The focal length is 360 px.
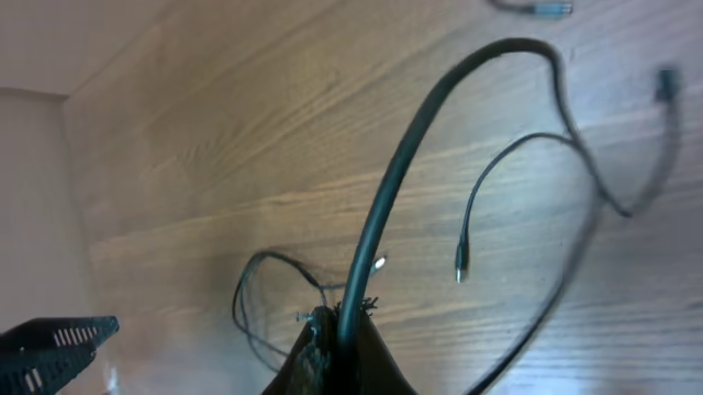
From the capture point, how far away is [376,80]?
16.30 inches

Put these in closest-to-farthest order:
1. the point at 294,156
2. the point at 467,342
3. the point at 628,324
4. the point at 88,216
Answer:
the point at 628,324 < the point at 467,342 < the point at 294,156 < the point at 88,216

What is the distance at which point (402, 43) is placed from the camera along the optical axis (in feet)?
1.285

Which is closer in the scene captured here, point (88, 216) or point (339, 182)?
point (339, 182)

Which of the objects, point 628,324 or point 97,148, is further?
point 97,148

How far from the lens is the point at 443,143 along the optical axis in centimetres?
37.8

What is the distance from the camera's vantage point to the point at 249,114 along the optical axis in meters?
0.535

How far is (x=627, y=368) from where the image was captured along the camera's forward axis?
30.8 cm

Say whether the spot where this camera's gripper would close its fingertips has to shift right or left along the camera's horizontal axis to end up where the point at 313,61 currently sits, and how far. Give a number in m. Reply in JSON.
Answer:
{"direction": "left", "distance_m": 0.045}

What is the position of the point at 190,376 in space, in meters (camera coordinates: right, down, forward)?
(-0.313, 0.360, 0.701)

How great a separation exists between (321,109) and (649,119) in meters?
0.333

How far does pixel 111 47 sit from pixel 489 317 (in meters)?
0.843

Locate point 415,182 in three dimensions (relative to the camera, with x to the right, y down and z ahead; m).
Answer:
(0.075, -0.015, 0.400)

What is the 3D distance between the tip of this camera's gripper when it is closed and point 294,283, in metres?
0.441

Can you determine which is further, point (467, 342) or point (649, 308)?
point (467, 342)

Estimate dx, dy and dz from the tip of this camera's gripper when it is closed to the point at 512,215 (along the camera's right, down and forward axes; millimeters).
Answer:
(161, -15, 253)

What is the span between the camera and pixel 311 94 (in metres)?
0.468

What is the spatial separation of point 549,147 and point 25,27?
0.851m

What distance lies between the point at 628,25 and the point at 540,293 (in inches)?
9.52

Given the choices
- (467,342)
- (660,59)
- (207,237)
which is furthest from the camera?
(207,237)

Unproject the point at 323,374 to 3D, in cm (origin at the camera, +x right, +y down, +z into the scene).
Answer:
(-0.4, 3.1, 6.1)

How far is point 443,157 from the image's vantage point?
1.245 ft

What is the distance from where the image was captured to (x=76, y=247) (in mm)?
902

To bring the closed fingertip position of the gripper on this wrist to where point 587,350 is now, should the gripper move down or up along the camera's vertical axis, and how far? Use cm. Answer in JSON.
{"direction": "down", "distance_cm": 10.8}

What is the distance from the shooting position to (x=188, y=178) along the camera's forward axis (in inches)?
25.06

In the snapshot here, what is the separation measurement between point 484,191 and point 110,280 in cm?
90.0

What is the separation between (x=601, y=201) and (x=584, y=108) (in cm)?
8.2
